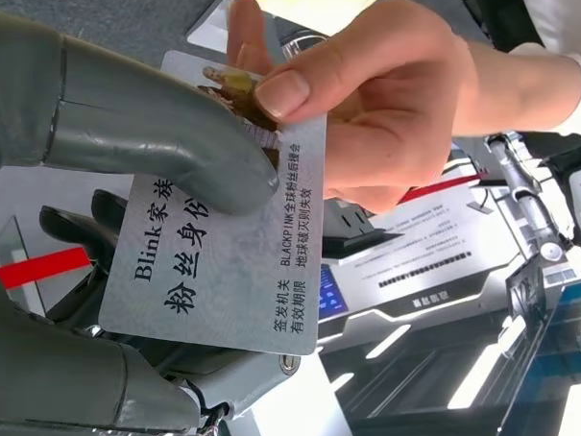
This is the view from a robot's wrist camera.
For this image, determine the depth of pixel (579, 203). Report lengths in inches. Pixel (579, 203) sits about 65.3 in away.
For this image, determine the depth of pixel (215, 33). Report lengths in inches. Pixel (215, 33) sits about 65.1 in away.
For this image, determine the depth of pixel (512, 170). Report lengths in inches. Pixel (512, 170) sits about 73.4 in away.
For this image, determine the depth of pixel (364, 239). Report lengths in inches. Pixel (364, 239) sits about 54.6 in away.
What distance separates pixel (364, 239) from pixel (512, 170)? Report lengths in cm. It's about 90.4 cm.
